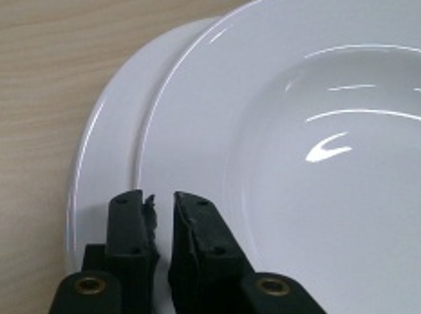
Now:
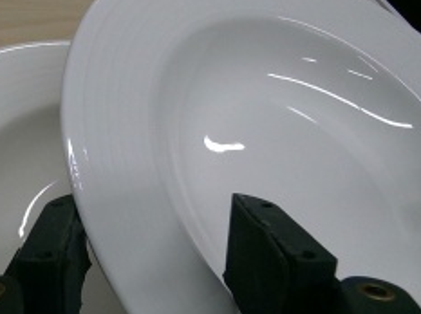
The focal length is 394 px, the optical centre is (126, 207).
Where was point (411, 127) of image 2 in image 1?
out of view
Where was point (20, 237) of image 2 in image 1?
hidden
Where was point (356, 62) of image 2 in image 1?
out of view
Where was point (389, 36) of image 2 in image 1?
out of view
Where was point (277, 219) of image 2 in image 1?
on the gripper
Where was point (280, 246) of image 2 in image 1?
on the gripper
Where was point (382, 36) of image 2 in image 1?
out of view
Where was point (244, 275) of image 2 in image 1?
on the gripper
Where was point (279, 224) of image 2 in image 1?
on the gripper
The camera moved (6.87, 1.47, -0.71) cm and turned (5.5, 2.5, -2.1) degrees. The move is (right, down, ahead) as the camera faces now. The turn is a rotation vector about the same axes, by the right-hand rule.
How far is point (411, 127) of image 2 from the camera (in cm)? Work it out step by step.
Match in image 1: out of view, so can't triangulate
Estimated depth ≈ 18.0 cm
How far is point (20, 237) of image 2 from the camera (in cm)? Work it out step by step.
Match in image 1: hidden, so can't triangulate
Estimated depth ≈ 16.4 cm
